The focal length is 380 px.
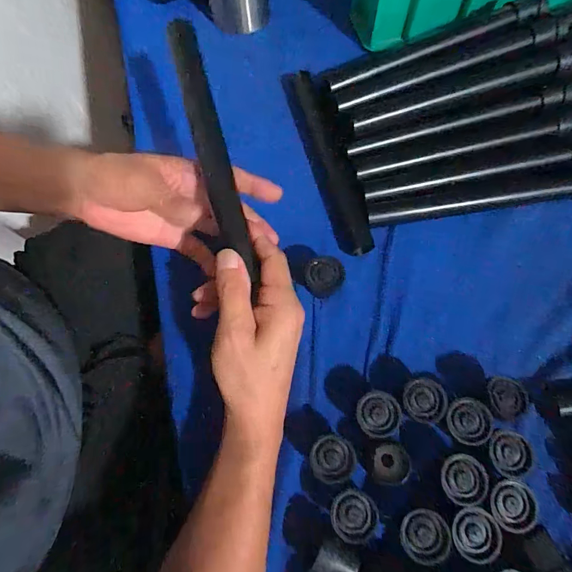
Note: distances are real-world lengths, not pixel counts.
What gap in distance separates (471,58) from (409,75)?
0.067 m

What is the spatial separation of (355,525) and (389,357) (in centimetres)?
13.7

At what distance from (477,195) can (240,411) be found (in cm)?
30.4

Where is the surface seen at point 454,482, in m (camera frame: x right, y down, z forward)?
(0.127, 0.149, 0.285)

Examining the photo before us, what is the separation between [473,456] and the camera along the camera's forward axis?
29.1 centimetres

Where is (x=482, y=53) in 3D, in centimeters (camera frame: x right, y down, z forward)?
(20.2, -23.8, 38.7)

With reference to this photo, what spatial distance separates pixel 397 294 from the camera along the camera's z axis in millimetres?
362

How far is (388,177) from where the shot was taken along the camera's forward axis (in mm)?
384

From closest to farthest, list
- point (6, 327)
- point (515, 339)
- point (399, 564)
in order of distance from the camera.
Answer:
point (399, 564)
point (6, 327)
point (515, 339)

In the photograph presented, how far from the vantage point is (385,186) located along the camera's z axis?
381 mm

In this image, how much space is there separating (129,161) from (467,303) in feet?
1.065

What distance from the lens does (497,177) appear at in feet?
1.240

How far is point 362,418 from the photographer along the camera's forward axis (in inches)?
11.89

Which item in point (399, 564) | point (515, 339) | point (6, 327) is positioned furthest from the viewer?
point (515, 339)

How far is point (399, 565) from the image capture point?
27.1 centimetres

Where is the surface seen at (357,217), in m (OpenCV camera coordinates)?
(0.071, -0.068, 0.376)

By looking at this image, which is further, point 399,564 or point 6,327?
point 6,327

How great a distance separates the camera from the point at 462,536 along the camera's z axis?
0.271m

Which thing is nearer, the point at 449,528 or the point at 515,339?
the point at 449,528

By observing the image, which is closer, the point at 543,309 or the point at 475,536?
the point at 475,536

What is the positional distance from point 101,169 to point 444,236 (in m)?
0.314

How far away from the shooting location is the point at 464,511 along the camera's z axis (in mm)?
277

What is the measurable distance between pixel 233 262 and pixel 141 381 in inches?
8.61
